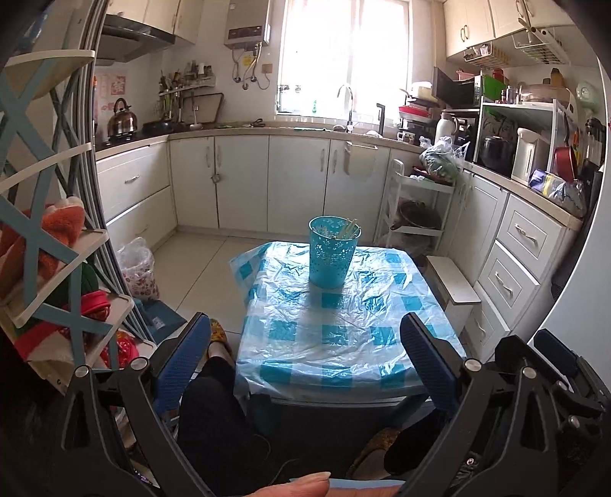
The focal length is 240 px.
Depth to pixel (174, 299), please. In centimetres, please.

110.8

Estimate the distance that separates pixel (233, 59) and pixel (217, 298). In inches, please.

74.1

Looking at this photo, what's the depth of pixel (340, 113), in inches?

67.9

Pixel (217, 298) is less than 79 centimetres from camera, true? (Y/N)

N

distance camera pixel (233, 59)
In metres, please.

1.444

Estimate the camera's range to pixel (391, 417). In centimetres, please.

60.6

